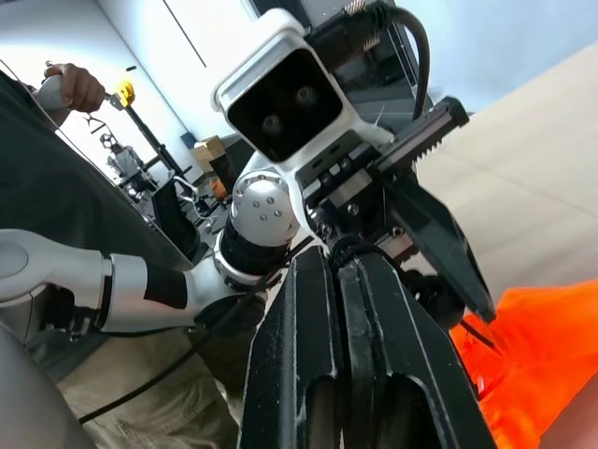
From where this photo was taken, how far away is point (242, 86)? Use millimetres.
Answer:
Point (242, 86) sits about 137 millimetres away.
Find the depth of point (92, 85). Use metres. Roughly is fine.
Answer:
Approximately 0.76 metres.
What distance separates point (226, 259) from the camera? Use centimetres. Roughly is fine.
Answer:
About 32 centimetres from the camera.
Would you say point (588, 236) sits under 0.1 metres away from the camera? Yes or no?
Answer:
No.
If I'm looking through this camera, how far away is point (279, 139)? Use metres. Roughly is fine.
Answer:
Maybe 0.16 metres.
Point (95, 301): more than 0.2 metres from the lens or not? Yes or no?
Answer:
Yes.
